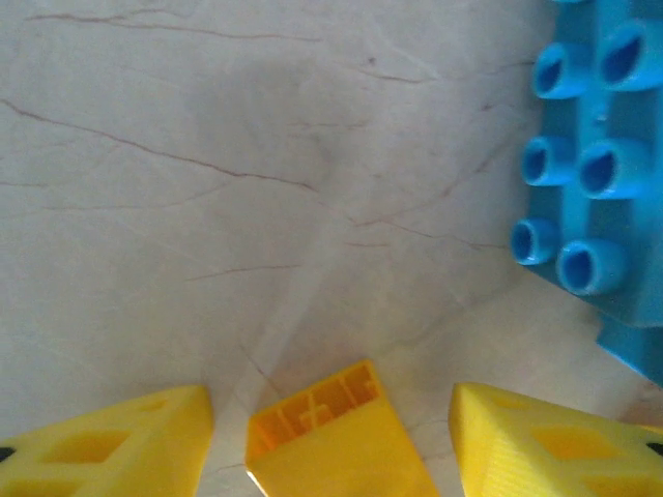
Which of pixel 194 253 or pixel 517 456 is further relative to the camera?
pixel 194 253

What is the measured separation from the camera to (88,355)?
0.279 feet

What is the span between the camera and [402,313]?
9.2 cm

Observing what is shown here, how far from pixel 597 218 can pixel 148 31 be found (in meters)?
0.083

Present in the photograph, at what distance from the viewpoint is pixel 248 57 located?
0.073m

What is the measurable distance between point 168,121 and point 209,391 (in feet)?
0.191

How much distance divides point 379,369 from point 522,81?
0.225 feet

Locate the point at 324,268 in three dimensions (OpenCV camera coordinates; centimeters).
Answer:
(0.0, 0.4, 8.6)

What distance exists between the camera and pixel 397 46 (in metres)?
0.076

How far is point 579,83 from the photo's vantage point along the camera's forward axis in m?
0.069

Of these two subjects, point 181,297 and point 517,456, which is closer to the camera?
point 517,456

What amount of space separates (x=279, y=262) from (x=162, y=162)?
3.0 cm

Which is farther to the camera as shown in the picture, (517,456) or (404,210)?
(404,210)

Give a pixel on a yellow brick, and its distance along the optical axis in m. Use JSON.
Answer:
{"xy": [334, 435], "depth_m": 0.081}

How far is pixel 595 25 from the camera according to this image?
0.223 feet

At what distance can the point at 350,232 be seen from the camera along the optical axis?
85 mm

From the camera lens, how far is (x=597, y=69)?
0.062m

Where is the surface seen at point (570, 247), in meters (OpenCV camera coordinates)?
(0.041, 0.000, 0.068)
